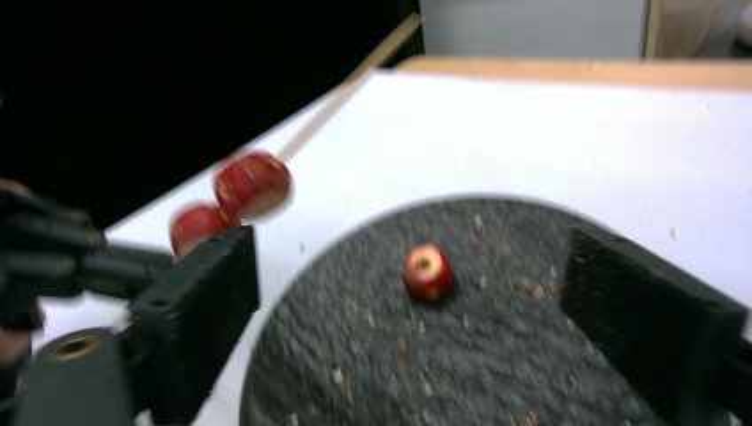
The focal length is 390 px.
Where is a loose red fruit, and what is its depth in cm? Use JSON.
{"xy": [428, 272], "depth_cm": 21.3}
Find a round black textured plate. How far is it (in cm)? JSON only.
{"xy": [495, 354], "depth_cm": 18.4}
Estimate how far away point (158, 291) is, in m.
0.066
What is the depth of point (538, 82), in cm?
40.4
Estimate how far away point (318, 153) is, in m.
0.438
